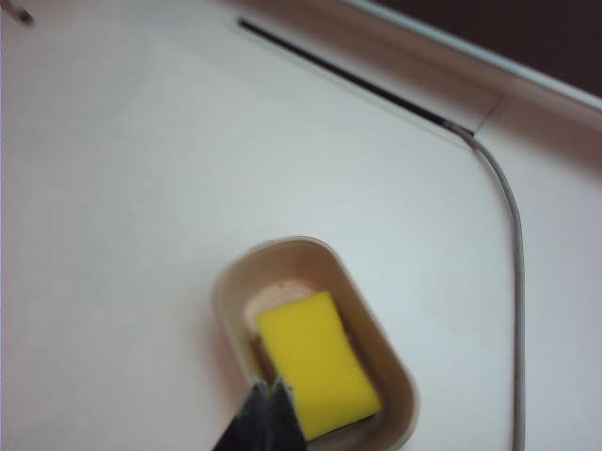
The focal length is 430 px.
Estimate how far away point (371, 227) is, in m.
0.43
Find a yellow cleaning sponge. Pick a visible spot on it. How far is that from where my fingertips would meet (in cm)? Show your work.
Where the fingertips would meet: at (266, 390), depth ≈ 9.6 cm
Yellow cleaning sponge: at (302, 333), depth ≈ 34.1 cm
Ahead = object depth - fingertip depth = 34.1 - 9.6 = 24.5 cm
Right of the fingertips ≈ 0.6 cm
Down from the fingertips ≈ 5.0 cm
Distance = √(ahead² + right² + down²) = √(24.5² + 0.6² + 5.0²) = 25.0 cm
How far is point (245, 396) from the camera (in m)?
0.35
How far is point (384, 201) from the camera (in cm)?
44.6
